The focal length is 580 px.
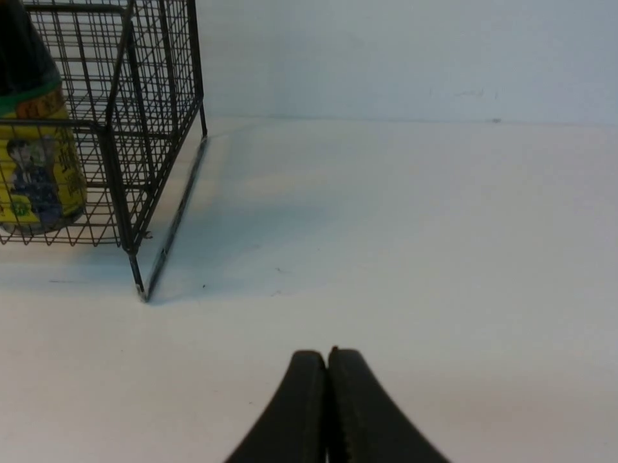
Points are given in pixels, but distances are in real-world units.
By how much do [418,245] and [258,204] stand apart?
124mm

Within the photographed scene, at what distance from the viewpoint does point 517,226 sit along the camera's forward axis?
1.377ft

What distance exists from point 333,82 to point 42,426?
0.386 metres

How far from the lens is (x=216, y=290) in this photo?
35.8 centimetres

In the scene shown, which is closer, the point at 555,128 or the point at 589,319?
the point at 589,319

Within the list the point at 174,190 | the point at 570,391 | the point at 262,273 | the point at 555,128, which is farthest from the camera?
the point at 555,128

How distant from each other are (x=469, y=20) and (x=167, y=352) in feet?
1.227

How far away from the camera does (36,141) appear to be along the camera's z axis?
30.9 centimetres

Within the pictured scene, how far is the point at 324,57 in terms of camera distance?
1.744ft

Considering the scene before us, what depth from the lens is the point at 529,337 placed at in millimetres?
327

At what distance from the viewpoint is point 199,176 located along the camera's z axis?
0.475 metres

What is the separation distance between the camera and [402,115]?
56.2 centimetres

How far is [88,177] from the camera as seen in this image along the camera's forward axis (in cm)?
45.7

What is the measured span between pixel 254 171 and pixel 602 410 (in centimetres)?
30.5

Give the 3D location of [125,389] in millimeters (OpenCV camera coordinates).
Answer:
(-92, 80, 294)

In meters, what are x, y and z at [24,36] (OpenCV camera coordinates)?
(-0.140, -0.096, 0.291)

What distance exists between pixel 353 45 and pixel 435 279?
0.827ft

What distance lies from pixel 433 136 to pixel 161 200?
0.254 m

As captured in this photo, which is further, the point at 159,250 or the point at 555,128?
the point at 555,128

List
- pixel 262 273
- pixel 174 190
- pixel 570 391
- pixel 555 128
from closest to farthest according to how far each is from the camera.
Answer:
pixel 570 391
pixel 262 273
pixel 174 190
pixel 555 128

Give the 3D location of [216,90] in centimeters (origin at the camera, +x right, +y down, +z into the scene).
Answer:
(-8.8, -13.4, 56.0)

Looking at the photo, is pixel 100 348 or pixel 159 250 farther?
pixel 159 250

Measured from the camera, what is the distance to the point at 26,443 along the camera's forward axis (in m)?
0.267
